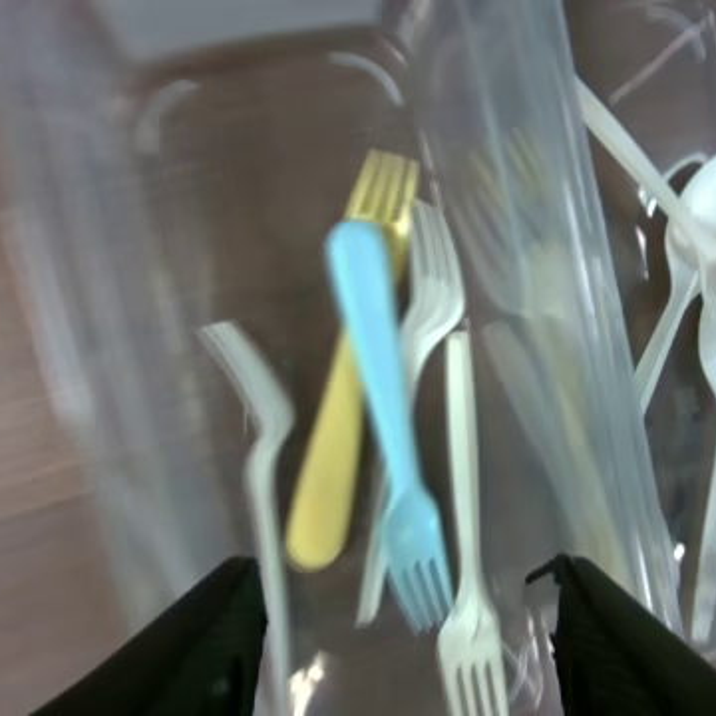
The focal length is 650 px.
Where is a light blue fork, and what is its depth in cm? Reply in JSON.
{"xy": [358, 245], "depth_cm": 25.0}
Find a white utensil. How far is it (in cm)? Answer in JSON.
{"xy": [468, 645], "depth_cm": 27.6}
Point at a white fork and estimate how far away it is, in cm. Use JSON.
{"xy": [438, 295], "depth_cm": 26.3}
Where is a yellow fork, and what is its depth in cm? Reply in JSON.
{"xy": [384, 191], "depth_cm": 25.9}
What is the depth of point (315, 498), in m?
0.260
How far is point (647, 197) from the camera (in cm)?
27.8
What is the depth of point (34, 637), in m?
0.246
